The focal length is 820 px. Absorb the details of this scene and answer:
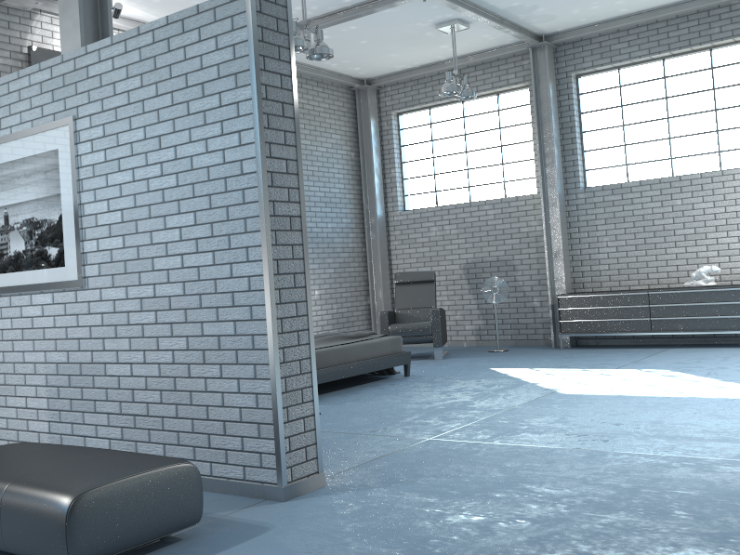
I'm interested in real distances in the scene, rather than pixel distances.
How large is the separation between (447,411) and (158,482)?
3269mm

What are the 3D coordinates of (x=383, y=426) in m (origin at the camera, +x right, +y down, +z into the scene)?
(0.09, 1.04, 5.80)

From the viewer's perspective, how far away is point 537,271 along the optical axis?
1100cm

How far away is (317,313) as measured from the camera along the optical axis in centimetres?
1134

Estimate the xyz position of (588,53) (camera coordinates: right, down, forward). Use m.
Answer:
(2.78, -2.85, 10.47)

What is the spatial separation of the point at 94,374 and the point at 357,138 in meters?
8.14

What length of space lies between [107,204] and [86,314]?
2.21 ft

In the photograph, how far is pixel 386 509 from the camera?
12.2 feet

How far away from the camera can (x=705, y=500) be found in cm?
354

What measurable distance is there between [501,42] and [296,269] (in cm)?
755

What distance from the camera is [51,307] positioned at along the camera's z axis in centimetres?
501

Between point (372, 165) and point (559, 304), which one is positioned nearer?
point (559, 304)

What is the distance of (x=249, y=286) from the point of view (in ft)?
13.3

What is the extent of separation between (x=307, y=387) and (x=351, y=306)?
784 cm

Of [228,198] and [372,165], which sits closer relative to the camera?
[228,198]

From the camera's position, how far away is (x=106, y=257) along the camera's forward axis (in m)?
4.68

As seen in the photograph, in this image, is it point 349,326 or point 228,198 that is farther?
point 349,326

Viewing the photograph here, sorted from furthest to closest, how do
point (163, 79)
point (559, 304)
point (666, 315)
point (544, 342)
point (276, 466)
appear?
1. point (544, 342)
2. point (559, 304)
3. point (666, 315)
4. point (163, 79)
5. point (276, 466)

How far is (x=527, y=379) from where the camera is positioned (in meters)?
7.72

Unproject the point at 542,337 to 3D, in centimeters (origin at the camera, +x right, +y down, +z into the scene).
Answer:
(228, 80, 1100)

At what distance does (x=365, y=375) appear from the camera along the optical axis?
8969 millimetres

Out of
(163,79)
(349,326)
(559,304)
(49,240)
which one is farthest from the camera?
(349,326)

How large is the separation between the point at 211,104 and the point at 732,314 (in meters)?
7.02
